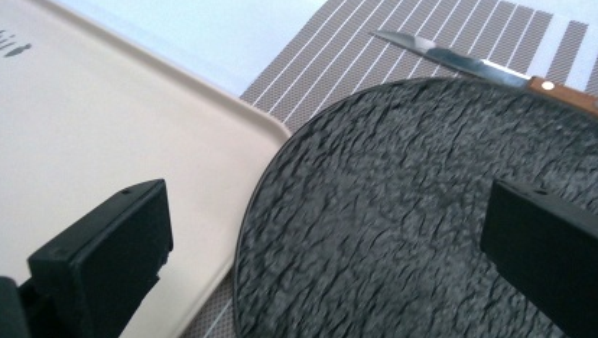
1. Distance between the knife near (488, 68) and the spot at (98, 109) please
A rough figure will do. Don't use digits. Answer "none" if you can't see it.
Two hundred sixty-six millimetres
2. Where in the image can you see a dark textured plate? Answer "none" if you can't see it.
(423, 236)
